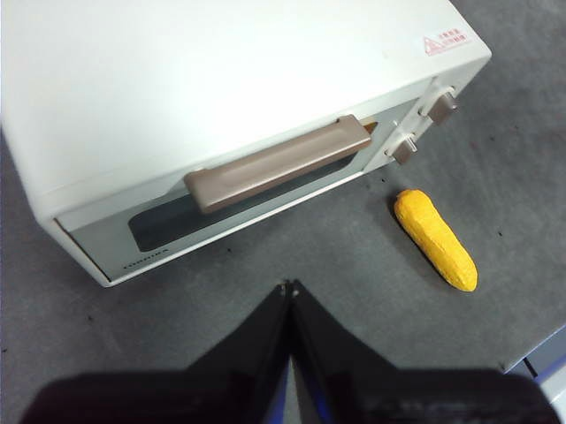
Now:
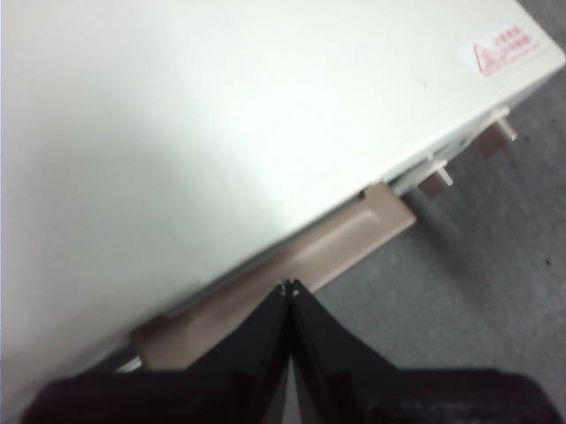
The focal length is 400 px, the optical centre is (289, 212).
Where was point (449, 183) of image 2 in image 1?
[414, 149]
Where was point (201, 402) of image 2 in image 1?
on the gripper
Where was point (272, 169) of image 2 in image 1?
[281, 94]
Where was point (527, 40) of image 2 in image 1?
[463, 37]
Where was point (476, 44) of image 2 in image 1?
[425, 37]
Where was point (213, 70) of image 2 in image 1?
[249, 33]
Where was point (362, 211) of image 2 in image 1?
[335, 129]
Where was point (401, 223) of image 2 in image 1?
[364, 139]
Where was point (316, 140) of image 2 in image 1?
[310, 81]
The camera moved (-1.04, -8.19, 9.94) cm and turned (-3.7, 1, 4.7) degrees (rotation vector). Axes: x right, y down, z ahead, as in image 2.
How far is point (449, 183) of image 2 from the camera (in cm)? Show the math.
Same point in image 1: (414, 149)
Lens distortion: small
Without the rotation = (414, 149) rotated by (3.7, -1, -4.7) degrees = (401, 113)
Disparity in y = 113 − 183 = -70 px
Pixels from centre = 113 − 212 = -99 px
Depth = (focal length × move down − pixels from centre × move ahead) ÷ disparity = (400 × (-8.19) − (-99) × 9.94) ÷ (-70) = (-3276 − (-984.06)) ÷ (-70) = -2291.94 ÷ (-70) = 32.7 cm
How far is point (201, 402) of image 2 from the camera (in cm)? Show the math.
Same point in image 1: it moves with the camera, so can't triangulate
Estimated depth ≈ 5.2 cm
